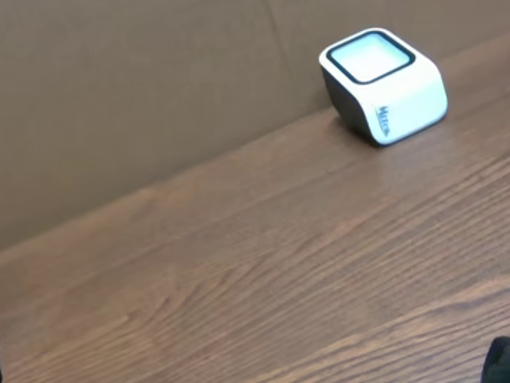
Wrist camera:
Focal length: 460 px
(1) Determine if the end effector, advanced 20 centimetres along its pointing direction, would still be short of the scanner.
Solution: Yes
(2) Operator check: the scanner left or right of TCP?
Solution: right
